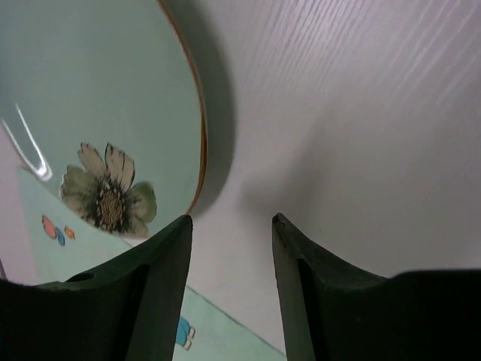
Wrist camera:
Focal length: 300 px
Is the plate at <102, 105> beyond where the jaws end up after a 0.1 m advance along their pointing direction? no
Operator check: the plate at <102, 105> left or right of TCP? left
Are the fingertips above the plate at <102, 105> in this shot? no
